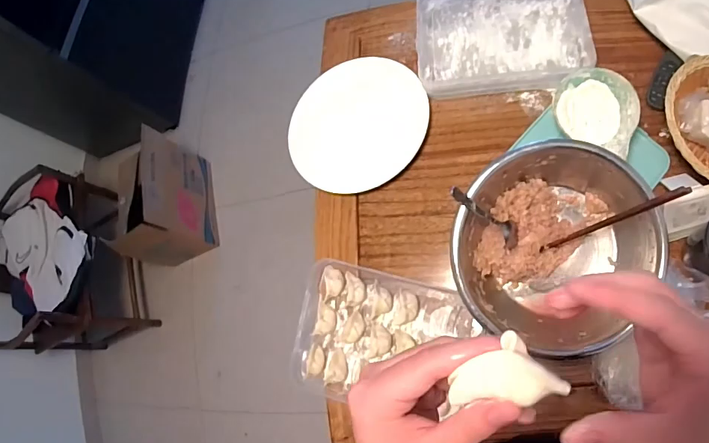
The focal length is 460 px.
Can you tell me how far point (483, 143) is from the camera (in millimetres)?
702

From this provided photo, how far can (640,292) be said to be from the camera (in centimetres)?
17.5

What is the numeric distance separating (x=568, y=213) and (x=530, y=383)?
502 millimetres

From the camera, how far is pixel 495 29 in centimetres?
70.7

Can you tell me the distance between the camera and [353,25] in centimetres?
84.5

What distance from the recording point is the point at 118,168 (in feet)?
5.278

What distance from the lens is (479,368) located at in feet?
0.647

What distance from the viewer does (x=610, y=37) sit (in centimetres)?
65.4

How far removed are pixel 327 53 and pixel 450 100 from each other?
10.84 inches

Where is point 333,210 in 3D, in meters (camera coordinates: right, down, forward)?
(-0.035, -0.019, 0.766)

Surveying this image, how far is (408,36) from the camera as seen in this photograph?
2.607ft

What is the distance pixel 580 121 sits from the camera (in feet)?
2.123

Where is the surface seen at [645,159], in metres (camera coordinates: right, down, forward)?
(0.432, -0.105, 0.594)

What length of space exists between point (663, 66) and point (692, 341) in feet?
2.126

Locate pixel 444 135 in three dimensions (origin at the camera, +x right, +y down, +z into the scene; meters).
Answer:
(0.139, -0.139, 0.721)
